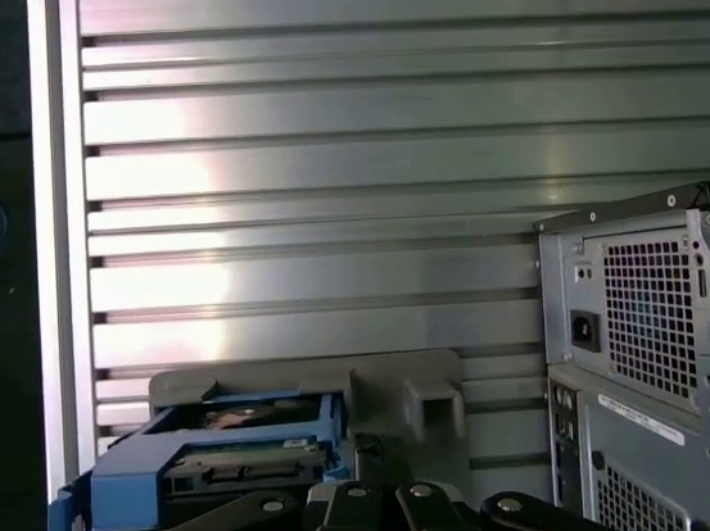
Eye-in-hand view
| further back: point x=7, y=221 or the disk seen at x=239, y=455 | point x=7, y=221 |
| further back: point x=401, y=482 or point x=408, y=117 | point x=408, y=117 |
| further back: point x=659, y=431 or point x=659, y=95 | point x=659, y=95 |
